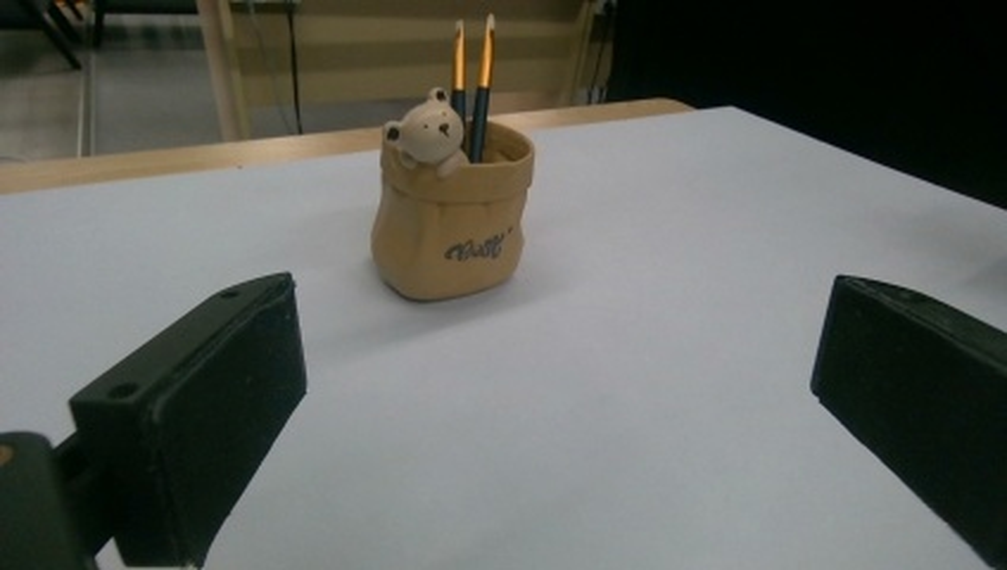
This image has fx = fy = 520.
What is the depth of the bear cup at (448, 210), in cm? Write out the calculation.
Physical span ~ 7.3 cm
Opposite edges: (380, 202), (521, 219)
Span in pixels = sqrt((521 - 380)**2 + (219 - 202)**2) = 142 px
Distance = focal length * physical span / span in pixels = 520 * 7.3 / 142 = 26.7 cm
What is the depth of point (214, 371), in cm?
6.7
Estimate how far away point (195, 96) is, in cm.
246.1
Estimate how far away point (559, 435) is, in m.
0.21
